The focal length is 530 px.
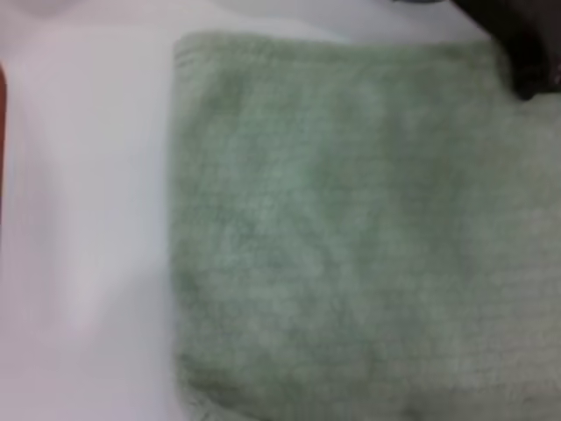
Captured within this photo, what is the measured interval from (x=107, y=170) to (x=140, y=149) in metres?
0.022

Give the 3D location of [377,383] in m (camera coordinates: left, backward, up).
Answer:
(-0.046, -0.271, -0.087)

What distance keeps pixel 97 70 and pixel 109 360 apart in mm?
166

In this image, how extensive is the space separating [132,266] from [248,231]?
0.209 feet

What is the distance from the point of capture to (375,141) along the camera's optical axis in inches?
12.31

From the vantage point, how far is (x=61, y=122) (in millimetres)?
303

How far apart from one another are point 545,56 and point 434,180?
0.087 meters

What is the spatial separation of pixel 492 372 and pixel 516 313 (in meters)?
0.035

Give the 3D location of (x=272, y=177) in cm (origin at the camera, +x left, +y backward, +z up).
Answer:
(0.8, -29.9, 1.9)

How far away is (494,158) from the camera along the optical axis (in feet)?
1.040

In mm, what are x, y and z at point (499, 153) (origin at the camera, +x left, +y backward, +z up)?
(-127, -318, 35)

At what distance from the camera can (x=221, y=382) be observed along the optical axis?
0.874 ft

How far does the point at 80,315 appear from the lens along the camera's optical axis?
0.897 ft

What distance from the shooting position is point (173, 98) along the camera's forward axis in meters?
0.312

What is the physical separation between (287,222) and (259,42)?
0.114 metres

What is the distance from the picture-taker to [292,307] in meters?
0.278

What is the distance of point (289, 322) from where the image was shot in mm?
276

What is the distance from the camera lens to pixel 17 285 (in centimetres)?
27.5
